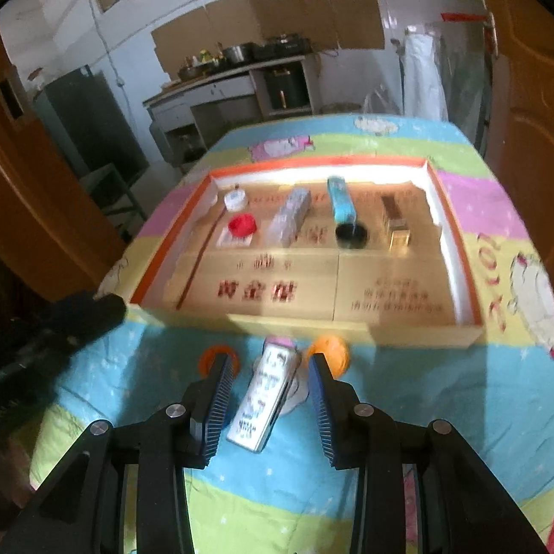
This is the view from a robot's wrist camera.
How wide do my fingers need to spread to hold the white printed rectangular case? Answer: 27 millimeters
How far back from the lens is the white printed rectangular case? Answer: 169 millimeters
